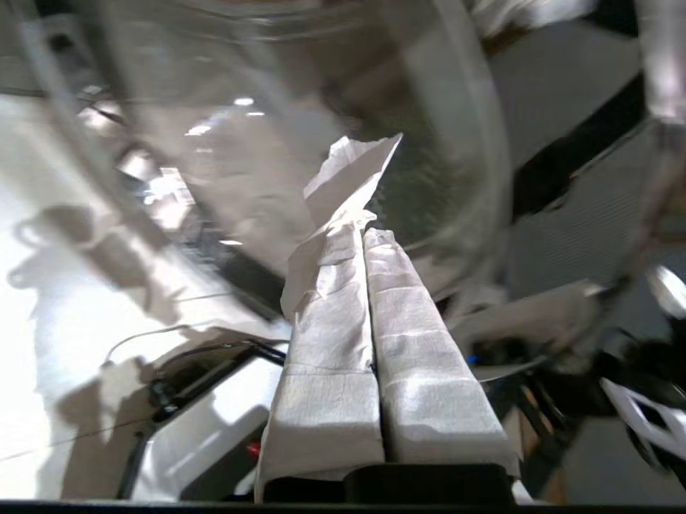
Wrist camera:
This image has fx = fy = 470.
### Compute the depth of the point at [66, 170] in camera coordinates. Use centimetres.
Depth: 82.5 cm.

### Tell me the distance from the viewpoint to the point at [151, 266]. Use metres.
It's roughly 0.901 m from the lens.

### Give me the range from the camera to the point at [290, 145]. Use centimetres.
Somewhere near 110.6 cm.

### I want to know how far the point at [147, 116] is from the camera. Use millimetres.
Around 925 mm.

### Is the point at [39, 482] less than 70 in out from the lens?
Yes

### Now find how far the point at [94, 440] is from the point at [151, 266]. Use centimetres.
Close to 33.2 cm.

